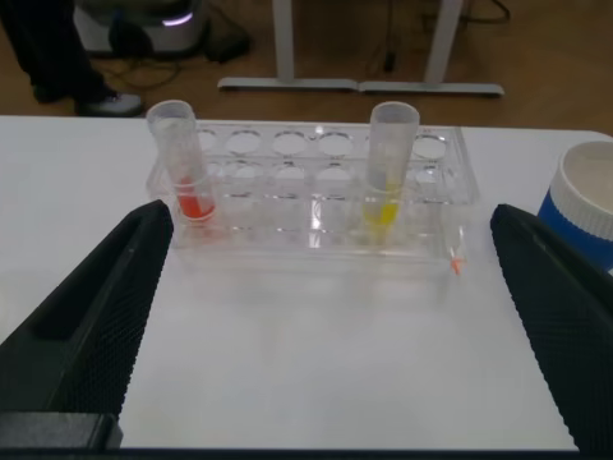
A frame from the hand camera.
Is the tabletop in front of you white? Yes, it is.
For this image, determine the depth of the point at (252, 83). It's 174.8 centimetres away.
Tell me whether the yellow tube at pixel (387, 166) is closer to the camera than the point at (31, 230). Yes
What's the depth to the point at (464, 150)? Roughly 32.5 centimetres from the viewpoint.
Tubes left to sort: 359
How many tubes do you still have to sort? I still have 359 tubes left to sort.
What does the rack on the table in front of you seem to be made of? Clear plastic
What's the depth to the point at (279, 97)? It's roughly 173.4 centimetres from the lens.
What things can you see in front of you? I can see a clear rack holding two tubes, a white and blue round object, a white table, and part of a person's leg and shoe in the background.
